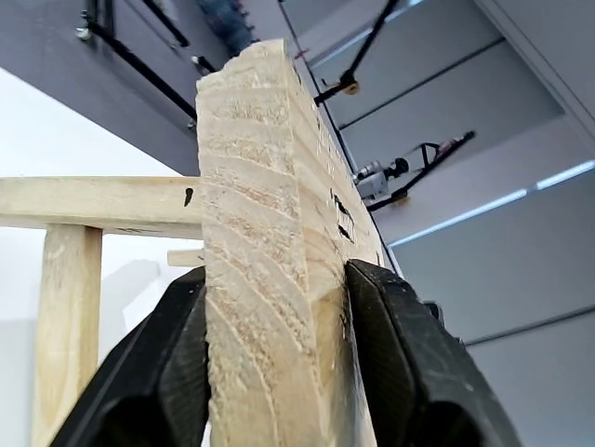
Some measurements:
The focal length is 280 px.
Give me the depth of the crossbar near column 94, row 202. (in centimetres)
11.7 cm
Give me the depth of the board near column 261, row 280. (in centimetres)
6.6 cm
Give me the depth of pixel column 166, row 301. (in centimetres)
6.8 cm
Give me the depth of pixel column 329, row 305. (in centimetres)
7.4 cm
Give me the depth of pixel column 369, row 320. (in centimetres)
7.1 cm
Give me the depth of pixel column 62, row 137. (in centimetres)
30.7 cm
